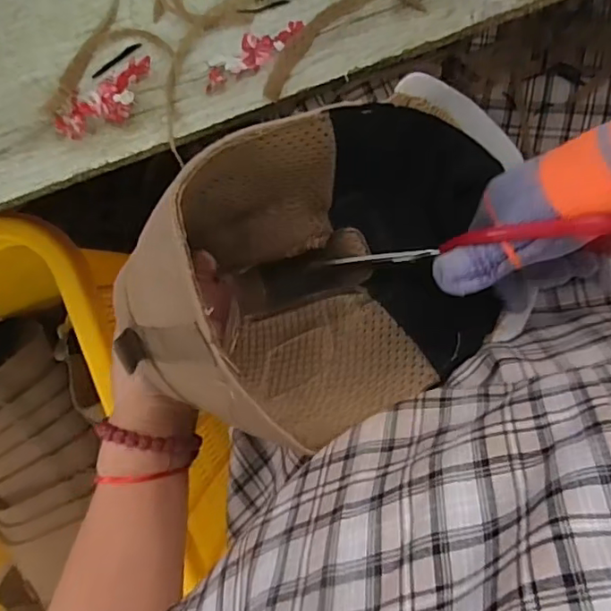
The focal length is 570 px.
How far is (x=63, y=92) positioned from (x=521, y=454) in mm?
330

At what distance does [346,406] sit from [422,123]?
176mm

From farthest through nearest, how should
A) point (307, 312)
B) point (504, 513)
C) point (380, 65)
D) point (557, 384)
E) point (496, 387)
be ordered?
point (307, 312)
point (380, 65)
point (496, 387)
point (557, 384)
point (504, 513)

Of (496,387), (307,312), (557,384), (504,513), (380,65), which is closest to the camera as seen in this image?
(504,513)

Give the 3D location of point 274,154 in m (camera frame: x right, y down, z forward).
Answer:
(-0.015, -0.077, 0.287)

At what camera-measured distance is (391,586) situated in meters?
0.182

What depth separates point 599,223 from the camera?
0.263 meters

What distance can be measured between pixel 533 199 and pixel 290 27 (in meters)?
0.174

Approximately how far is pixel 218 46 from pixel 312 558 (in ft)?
0.915

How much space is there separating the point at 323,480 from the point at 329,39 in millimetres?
240

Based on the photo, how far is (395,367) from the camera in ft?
1.063

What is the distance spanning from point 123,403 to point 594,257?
285 mm

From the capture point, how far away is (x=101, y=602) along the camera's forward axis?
0.338 m

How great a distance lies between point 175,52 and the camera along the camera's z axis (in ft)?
1.108

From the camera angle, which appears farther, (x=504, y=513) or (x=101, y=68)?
(x=101, y=68)

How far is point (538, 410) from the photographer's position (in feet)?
0.701

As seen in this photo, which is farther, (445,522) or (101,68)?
(101,68)

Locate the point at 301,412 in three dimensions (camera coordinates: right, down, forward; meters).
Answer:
(-0.002, 0.058, 0.321)

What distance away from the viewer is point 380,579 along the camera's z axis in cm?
18.7

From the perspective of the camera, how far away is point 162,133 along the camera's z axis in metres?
0.345

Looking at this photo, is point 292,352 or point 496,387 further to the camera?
point 292,352

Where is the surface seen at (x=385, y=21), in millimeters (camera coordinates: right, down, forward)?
(46, -163, 314)

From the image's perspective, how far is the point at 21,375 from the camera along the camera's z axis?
0.782 m
